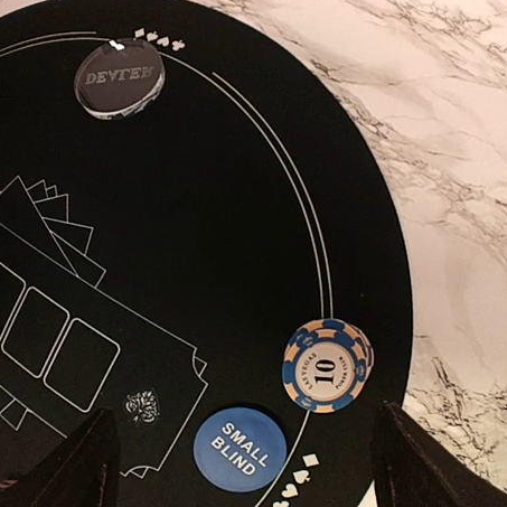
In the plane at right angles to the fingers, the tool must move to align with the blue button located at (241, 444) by 0 cm left and 9 cm down.
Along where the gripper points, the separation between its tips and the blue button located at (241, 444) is 5 cm.
